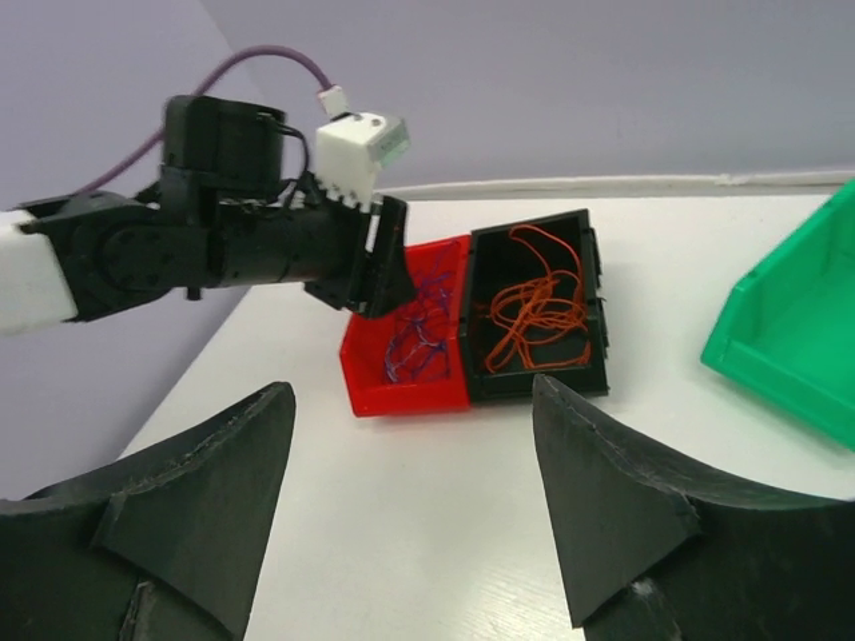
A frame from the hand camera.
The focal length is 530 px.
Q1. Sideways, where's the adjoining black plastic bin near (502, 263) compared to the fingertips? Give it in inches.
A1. right by 3.3

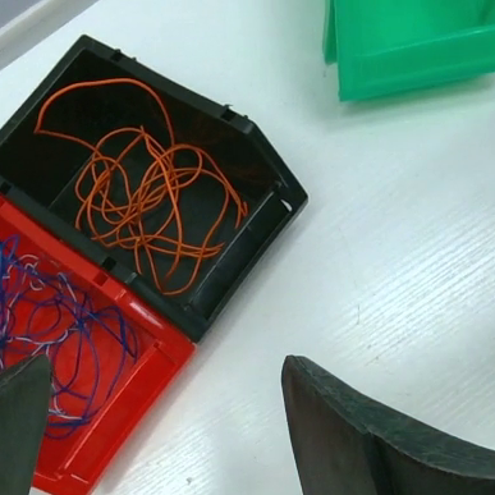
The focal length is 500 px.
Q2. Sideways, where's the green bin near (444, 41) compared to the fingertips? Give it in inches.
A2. right by 6.7

